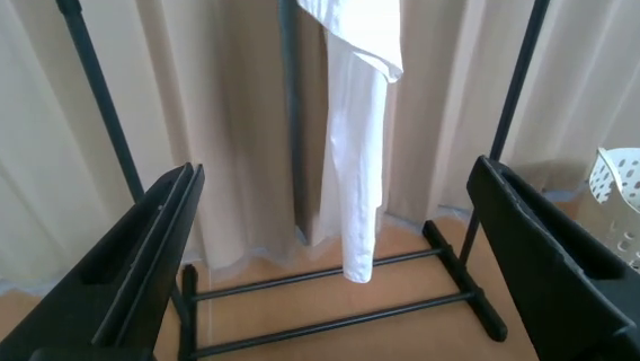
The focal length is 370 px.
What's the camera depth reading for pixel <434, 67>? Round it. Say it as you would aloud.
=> Ninety centimetres.
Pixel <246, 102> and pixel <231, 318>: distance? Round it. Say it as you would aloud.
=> Fifty-six centimetres.
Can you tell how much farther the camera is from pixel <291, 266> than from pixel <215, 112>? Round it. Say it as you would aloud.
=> Twenty-eight centimetres.
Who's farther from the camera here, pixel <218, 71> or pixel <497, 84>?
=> Pixel <497, 84>.
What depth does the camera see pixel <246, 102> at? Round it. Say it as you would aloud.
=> Eighty-three centimetres.
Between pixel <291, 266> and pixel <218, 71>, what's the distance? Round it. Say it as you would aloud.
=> Sixty centimetres.
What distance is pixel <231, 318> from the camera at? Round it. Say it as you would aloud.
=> Ninety-six centimetres.
